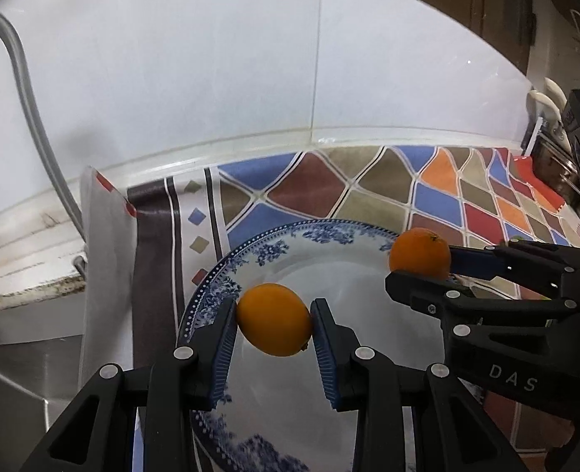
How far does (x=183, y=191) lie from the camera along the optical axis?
217mm

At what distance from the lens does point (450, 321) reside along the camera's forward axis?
0.086m

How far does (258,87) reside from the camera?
0.683 ft

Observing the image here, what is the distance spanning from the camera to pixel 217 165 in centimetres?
22.3

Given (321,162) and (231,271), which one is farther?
(321,162)

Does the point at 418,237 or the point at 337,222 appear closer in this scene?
the point at 418,237

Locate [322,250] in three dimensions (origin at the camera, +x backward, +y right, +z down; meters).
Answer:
(-0.205, 0.026, 0.012)

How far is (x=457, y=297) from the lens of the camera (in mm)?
92

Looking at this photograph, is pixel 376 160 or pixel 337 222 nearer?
pixel 337 222

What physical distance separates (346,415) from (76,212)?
21.1 cm

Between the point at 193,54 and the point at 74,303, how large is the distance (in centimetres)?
24.9

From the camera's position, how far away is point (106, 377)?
0.056 metres

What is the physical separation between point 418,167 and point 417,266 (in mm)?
233

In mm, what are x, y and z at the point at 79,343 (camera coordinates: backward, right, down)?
(-147, -176, 91)

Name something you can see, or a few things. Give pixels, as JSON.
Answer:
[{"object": "steel sink", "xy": [5, 357]}]

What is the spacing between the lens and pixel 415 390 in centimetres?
6.2

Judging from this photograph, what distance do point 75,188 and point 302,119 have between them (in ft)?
0.808

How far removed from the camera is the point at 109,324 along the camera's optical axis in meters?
0.128
